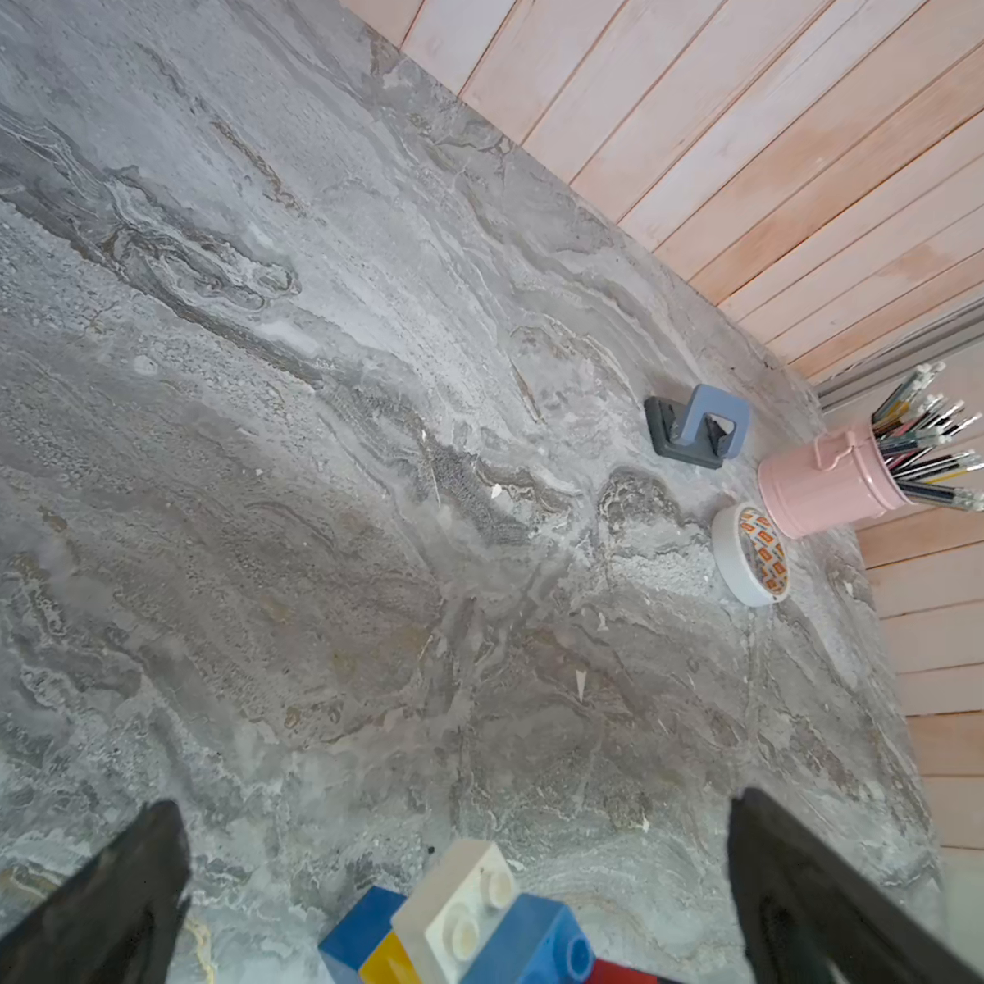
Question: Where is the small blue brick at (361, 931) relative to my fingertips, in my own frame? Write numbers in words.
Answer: Left four centimetres, then down sixteen centimetres, then forward seven centimetres

